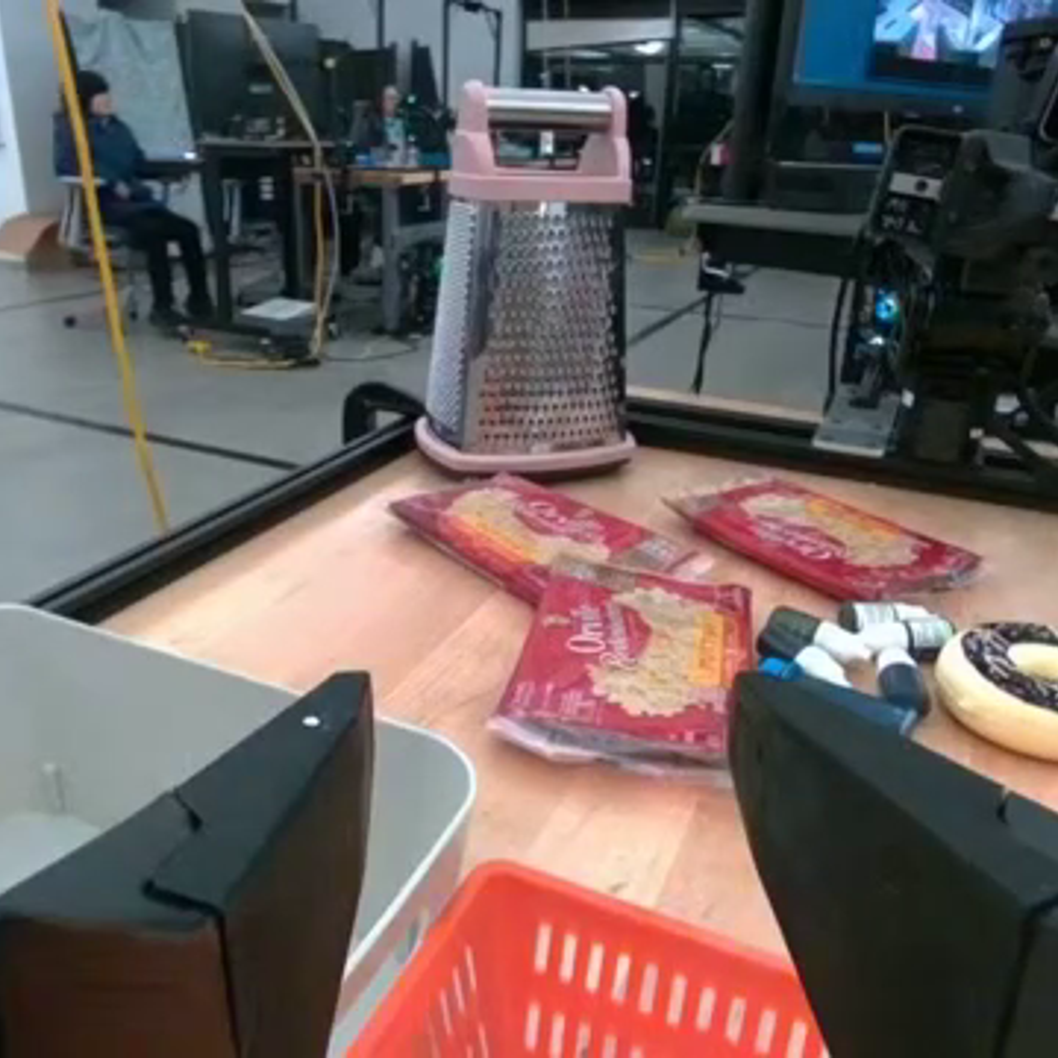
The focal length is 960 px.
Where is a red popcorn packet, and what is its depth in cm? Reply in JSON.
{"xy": [789, 527], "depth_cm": 57.9}
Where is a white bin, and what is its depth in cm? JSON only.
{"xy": [36, 700], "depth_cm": 31.7}
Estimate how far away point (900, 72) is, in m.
1.069
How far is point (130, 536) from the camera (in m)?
2.602
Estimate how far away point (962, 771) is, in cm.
7.9
